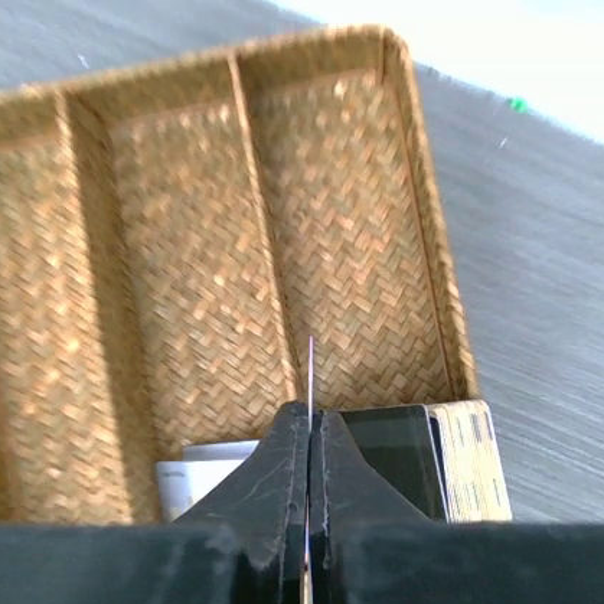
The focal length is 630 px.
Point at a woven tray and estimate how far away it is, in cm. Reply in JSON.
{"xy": [169, 215], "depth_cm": 34.6}
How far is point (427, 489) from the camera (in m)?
0.273
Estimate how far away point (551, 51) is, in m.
0.345
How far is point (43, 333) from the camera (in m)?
0.348
